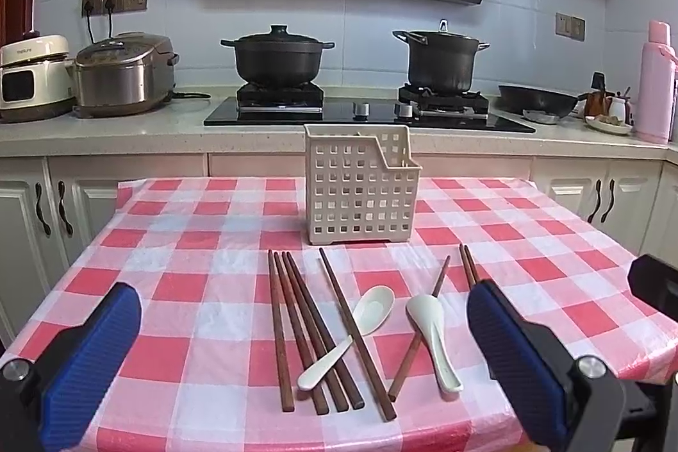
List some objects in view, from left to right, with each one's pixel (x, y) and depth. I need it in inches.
- silver rice cooker: [131, 73]; 36.1 in
- black gas stove: [252, 106]; 37.9 in
- black cooking pot: [278, 58]; 36.9 in
- brown wooden chopstick: [287, 397]; 10.8 in
- brown wooden chopstick: [338, 396]; 10.8 in
- brown wooden chopstick: [347, 381]; 11.4 in
- beige plastic basket: [361, 184]; 19.7 in
- white spoon: [374, 307]; 14.9 in
- brown wooden chopstick: [375, 381]; 11.2 in
- white spoon: [427, 312]; 14.1 in
- black cooking pot: [441, 61]; 38.6 in
- black frying pan: [516, 100]; 46.8 in

